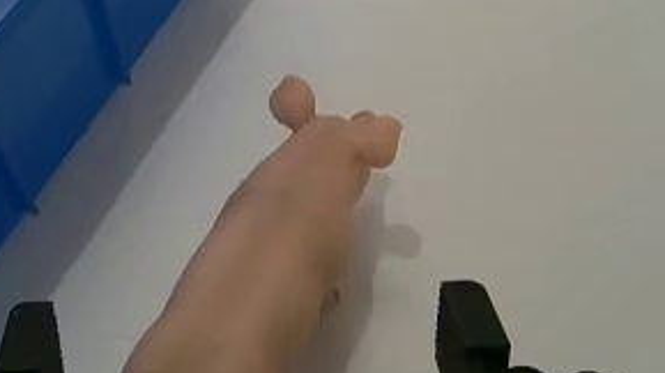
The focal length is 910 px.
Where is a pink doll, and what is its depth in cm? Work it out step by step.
Location: (249, 270)
Opposite edges: (189, 260), (320, 323)
Apparent span = √((320 - 189)² + (323 - 260)²) = 145 px
Real span ≈ 2.9 cm
Depth = focal length · real span / apparent span = 910 · 2.9 / 145 = 18.2 cm
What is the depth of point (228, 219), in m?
0.19
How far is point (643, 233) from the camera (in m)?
0.23
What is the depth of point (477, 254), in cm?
22.4
